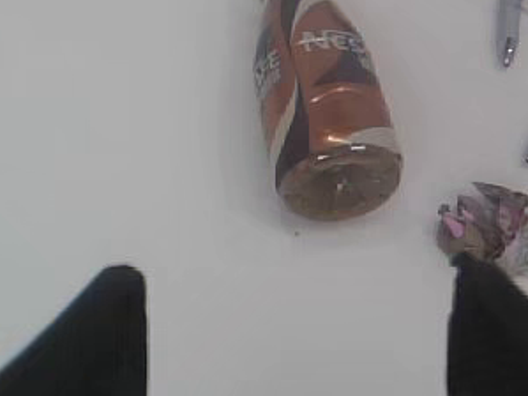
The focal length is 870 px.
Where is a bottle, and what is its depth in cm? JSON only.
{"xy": [316, 83], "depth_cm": 37.7}
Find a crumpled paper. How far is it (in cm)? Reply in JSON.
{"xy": [488, 225], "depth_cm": 38.1}
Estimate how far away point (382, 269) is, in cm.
38.7
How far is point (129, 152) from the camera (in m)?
0.418
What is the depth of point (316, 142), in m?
0.360
